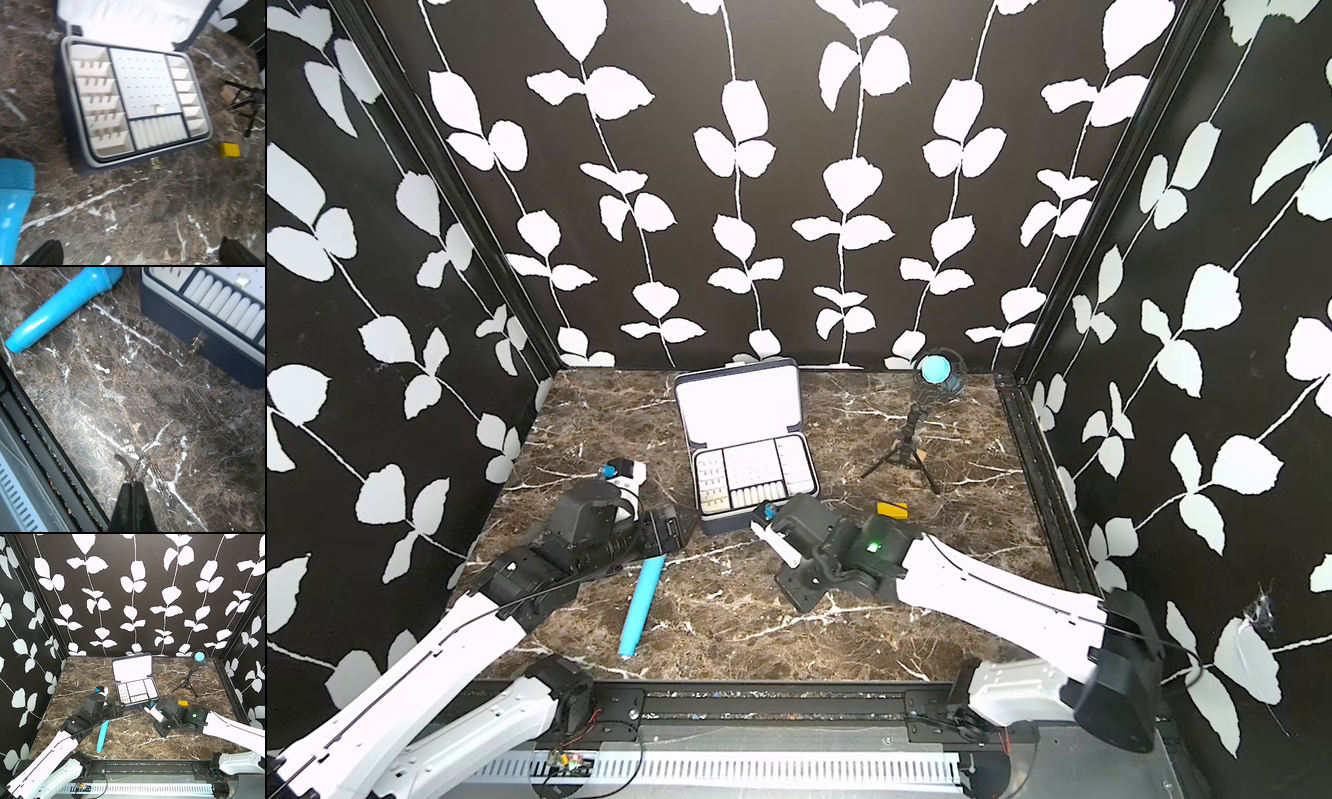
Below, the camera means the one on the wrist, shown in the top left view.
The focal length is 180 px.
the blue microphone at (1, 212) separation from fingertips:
0.154 meters.
